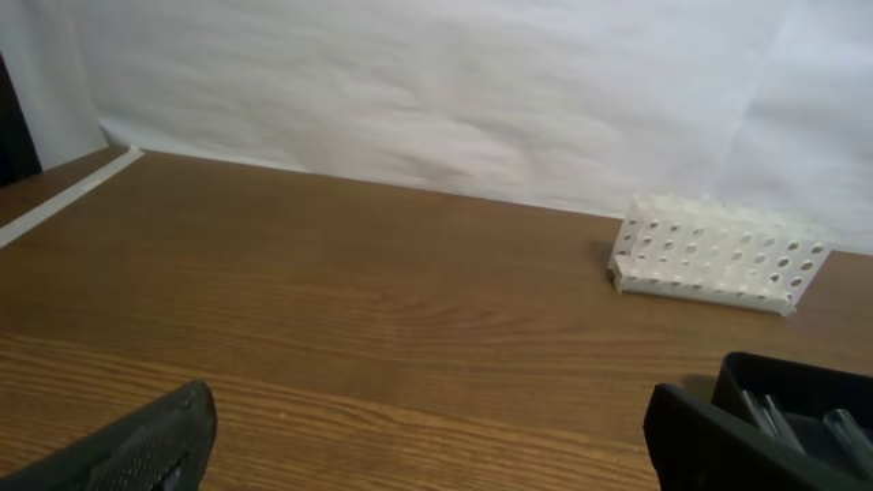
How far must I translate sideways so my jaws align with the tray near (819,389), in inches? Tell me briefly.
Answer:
About 10.9 inches right.
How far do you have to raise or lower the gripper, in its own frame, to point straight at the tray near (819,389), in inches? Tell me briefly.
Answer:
Move the gripper 6.4 inches down.
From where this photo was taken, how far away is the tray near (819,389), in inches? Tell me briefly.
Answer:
The tray near (819,389) sits about 12.7 inches away.
